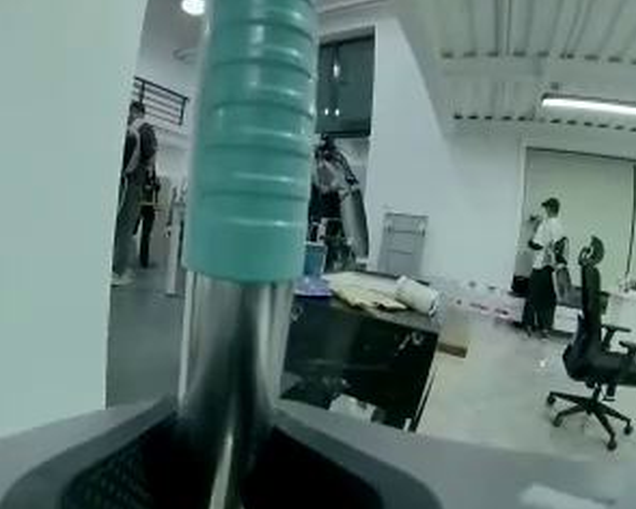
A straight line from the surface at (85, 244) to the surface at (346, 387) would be 0.473 m long.
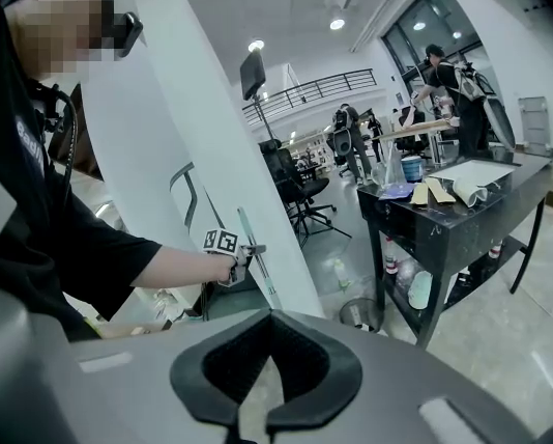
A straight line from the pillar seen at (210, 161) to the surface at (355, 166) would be 2.722 m long.
